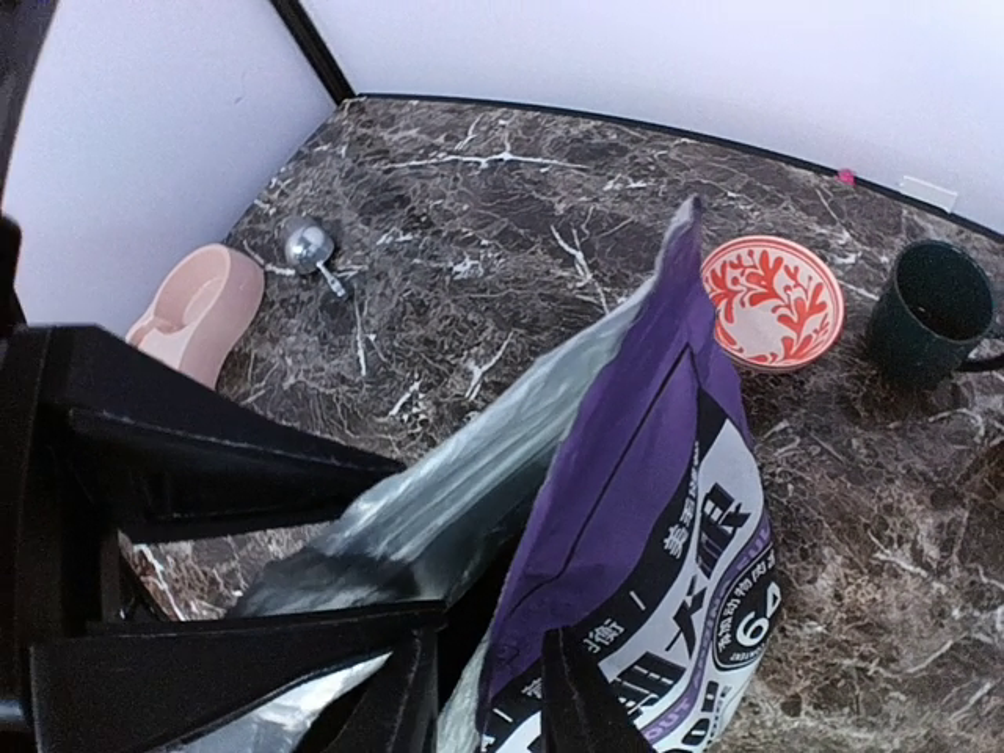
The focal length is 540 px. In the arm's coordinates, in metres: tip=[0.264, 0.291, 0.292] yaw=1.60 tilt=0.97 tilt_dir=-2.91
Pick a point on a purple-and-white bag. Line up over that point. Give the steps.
Purple-and-white bag: at (687, 626)
Spot straight below the gripper: (607, 641)
Offset right in the image ~ 0.042 m
Offset up in the image ~ 0.003 m
Image right, in the arm's axes = (cos(yaw), sin(yaw)) = (cos(1.60), sin(1.60)) = (-0.029, 1.000)
Image up, in the arm's axes = (-sin(yaw), cos(yaw)) = (-1.000, -0.029)
Move = offset right * image right + offset up * image up = 0.042 * (-0.029, 1.000) + 0.003 * (-1.000, -0.029) = (-0.004, 0.042) m
Goal = tip + move = (0.264, 0.291) + (-0.004, 0.042) = (0.260, 0.333) m
Distance to move = sqrt((-0.004)**2 + 0.042**2) = 0.042 m
Lined up before the move (within 0.02 m)? 0.042 >= 0.02, so no
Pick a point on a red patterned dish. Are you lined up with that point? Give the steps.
Red patterned dish: at (775, 294)
Spot straight below the gripper: (607, 641)
Offset right in the image ~ 0.162 m
Offset up in the image ~ 0.242 m
Image right, in the arm's axes = (cos(yaw), sin(yaw)) = (cos(1.60), sin(1.60)) = (-0.029, 1.000)
Image up, in the arm's axes = (-sin(yaw), cos(yaw)) = (-1.000, -0.029)
Move = offset right * image right + offset up * image up = 0.162 * (-0.029, 1.000) + 0.242 * (-1.000, -0.029) = (-0.247, 0.155) m
Goal = tip + move = (0.264, 0.291) + (-0.247, 0.155) = (0.017, 0.446) m
Distance to move = sqrt((-0.247)**2 + 0.155**2) = 0.292 m
Lined up (within 0.02 m)? 0.292 >= 0.02, so no
